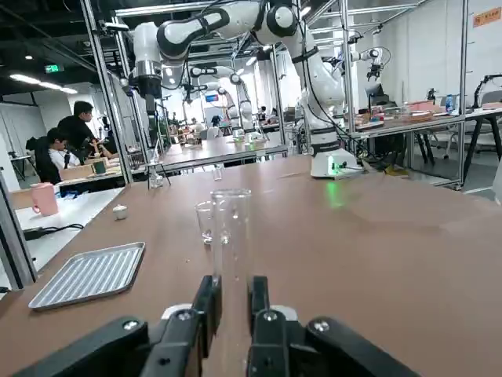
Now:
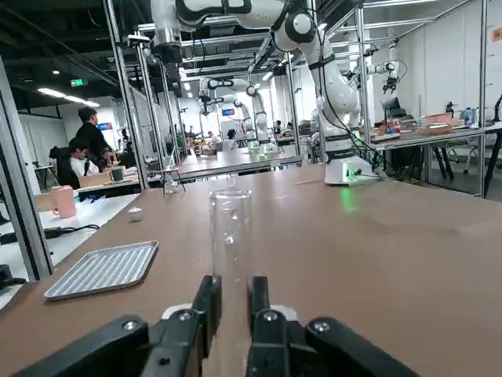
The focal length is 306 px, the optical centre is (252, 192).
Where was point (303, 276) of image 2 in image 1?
[292, 279]
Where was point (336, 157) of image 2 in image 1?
[322, 150]
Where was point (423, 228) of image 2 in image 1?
[408, 226]
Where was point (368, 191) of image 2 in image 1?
[353, 184]
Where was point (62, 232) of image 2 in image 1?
[43, 232]
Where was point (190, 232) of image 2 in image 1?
[177, 231]
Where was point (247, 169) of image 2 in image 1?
[232, 159]
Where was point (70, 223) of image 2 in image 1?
[52, 222]
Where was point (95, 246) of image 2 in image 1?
[79, 249]
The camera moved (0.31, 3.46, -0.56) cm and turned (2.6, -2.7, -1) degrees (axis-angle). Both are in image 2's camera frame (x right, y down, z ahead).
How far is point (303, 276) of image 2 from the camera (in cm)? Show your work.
Same point in image 1: (292, 279)
Lens distortion: small
Corrected for the turn = (292, 279) rotated by (-2.6, 2.7, 1) degrees = (306, 296)
Parallax in y = 296 - 276 = 20 px
Pixels from centre = 296 - 192 = 104 px
Depth = (focal length * move down - pixels from centre * move ahead) / parallax = (306 * 3.46 - 104 * (-0.56)) / 20 = (1058.76 - (-58.24)) / 20 = 1117 / 20 = 55.9 cm
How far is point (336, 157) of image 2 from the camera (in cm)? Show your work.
Same point in image 1: (322, 150)
Lens distortion: small
Corrected for the turn = (322, 150) rotated by (-2.6, 2.7, 1) degrees = (338, 165)
Parallax in y = 165 - 157 = 8 px, too small to triangulate
Depth by eye ≈ 128.6 cm
